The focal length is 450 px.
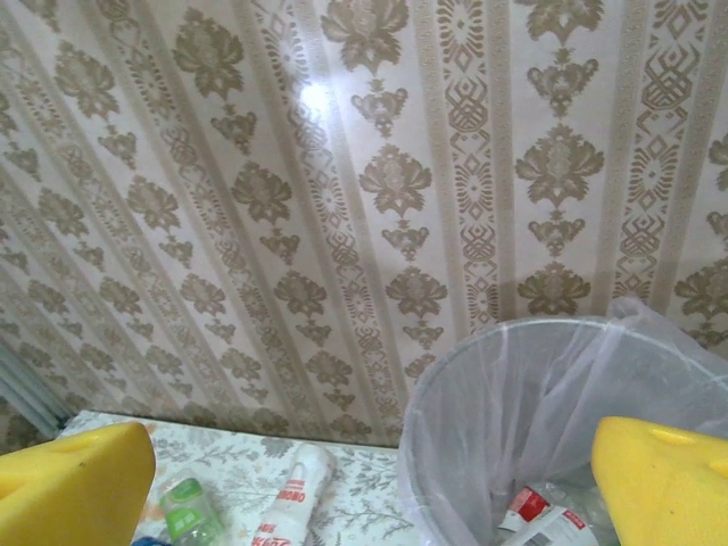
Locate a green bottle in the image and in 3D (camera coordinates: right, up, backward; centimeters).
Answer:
(188, 507), at (-24.4, -32.1, -60.0)

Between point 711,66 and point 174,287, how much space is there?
1.928 feet

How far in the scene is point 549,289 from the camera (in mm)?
448

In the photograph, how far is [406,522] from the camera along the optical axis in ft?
1.91

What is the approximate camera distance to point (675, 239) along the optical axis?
385 millimetres

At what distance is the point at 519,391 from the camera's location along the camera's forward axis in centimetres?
47.6

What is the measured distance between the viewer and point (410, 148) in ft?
1.28

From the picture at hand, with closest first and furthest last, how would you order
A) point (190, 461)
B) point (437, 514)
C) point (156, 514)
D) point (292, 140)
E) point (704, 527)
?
point (704, 527), point (437, 514), point (292, 140), point (156, 514), point (190, 461)

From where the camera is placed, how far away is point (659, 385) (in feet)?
1.30

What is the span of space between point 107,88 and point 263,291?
26.7cm

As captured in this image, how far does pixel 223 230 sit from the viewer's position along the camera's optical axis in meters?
0.50

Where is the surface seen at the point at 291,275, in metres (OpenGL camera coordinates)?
(-0.088, -0.004, -0.520)

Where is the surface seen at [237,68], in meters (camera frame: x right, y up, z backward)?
(-0.112, 0.176, -0.381)

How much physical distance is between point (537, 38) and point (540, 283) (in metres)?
0.23

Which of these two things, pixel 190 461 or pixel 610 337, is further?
pixel 190 461

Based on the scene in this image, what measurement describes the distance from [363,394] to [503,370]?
238 mm

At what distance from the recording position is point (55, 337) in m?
0.73

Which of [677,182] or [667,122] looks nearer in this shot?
[667,122]
